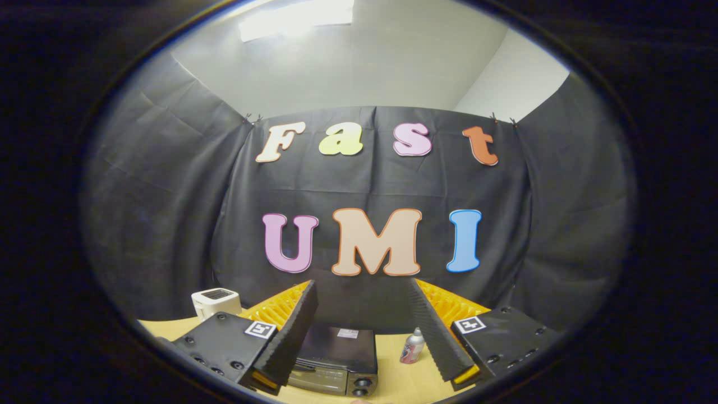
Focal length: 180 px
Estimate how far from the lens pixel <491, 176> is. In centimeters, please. Approximately 71.4 centimeters.
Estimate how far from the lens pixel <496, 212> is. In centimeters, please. Approximately 67.7 centimeters.
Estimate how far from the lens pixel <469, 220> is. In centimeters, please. Approximately 68.0 centimeters.
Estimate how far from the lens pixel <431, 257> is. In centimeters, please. Approximately 66.5 centimeters.
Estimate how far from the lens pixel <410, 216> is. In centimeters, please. Approximately 70.7 centimeters.
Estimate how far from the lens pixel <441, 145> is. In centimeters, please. Approximately 78.6 centimeters.
